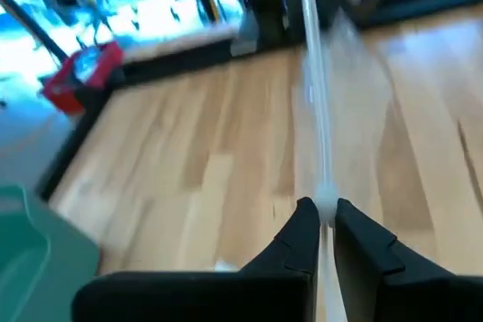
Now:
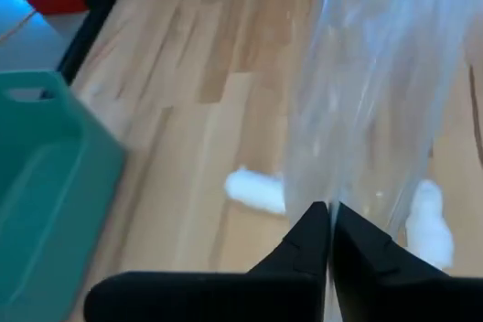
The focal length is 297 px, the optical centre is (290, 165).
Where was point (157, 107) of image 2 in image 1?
[139, 200]
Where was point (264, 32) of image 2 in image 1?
[245, 112]
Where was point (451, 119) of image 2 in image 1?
[446, 184]
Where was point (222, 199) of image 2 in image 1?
hidden
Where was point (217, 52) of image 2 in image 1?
[199, 137]
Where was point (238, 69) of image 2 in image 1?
[219, 150]
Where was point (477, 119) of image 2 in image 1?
[475, 181]
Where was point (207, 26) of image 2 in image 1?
[191, 112]
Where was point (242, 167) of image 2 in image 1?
[222, 261]
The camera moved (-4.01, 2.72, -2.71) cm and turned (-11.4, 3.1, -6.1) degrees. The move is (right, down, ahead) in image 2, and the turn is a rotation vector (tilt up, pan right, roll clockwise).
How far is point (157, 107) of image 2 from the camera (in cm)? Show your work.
In image 1: (139, 200)
Lens distortion: small
Corrected for the turn = (139, 200) rotated by (11.4, -3.1, 6.1) degrees = (118, 123)
Disparity in x = 118 − 157 = -39 px
Pixels from centre = 118 − 290 = -172 px
Depth = (focal length × move right − pixels from centre × move ahead) ÷ disparity = (297 × (-4.01) − (-172) × (-2.71)) ÷ (-39) = (-1190.97 − 466.12) ÷ (-39) = -1657.09 ÷ (-39) = 42.5 cm
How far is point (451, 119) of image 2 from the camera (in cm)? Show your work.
In image 1: (446, 184)
Lens distortion: small
Corrected for the turn = (446, 184) rotated by (11.4, -3.1, 6.1) degrees = (427, 140)
Disparity in x = 427 − 451 = -24 px
Pixels from centre = 427 − 290 = 137 px
Depth = (focal length × move right − pixels from centre × move ahead) ÷ disparity = (297 × (-4.01) − 137 × (-2.71)) ÷ (-24) = (-1190.97 − (-371.27)) ÷ (-24) = -819.7 ÷ (-24) = 34.2 cm
